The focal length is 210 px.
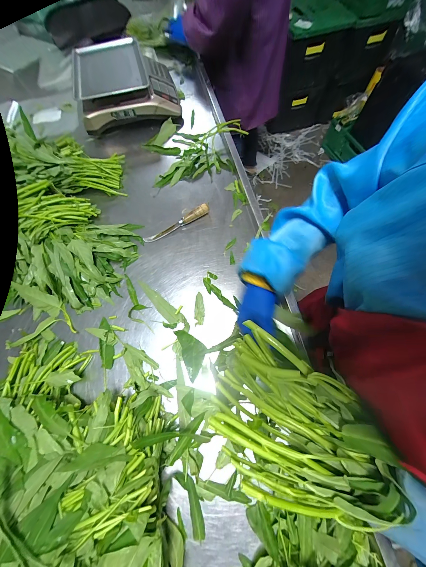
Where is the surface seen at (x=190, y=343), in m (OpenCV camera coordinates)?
(-0.052, 0.137, 0.477)

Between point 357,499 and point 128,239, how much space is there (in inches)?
24.73

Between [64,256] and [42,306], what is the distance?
0.14 metres

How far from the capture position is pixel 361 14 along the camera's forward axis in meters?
1.22

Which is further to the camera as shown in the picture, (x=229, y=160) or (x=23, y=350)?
(x=229, y=160)

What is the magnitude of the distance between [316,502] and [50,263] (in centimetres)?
66.2

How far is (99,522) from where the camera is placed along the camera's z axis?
0.29m

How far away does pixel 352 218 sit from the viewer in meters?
0.23

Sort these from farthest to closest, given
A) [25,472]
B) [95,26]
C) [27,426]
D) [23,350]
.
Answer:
[95,26]
[23,350]
[27,426]
[25,472]

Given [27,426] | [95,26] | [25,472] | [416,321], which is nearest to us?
[416,321]

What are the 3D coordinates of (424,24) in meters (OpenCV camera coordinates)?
(1.256, -1.536, 1.242)

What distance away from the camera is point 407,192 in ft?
0.59

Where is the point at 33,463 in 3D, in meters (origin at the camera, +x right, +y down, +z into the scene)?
(-0.288, 0.289, 0.335)

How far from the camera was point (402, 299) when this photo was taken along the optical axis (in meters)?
0.17

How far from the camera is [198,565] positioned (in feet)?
1.16

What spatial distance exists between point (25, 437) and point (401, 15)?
8.301 feet

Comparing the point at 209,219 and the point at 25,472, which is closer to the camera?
the point at 25,472

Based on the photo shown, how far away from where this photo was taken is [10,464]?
0.34 m

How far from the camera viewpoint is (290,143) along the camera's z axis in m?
1.76

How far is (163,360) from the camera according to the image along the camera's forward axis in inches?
18.60

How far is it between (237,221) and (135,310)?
1.196ft

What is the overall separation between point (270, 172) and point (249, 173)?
165 mm

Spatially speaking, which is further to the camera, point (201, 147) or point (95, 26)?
point (95, 26)
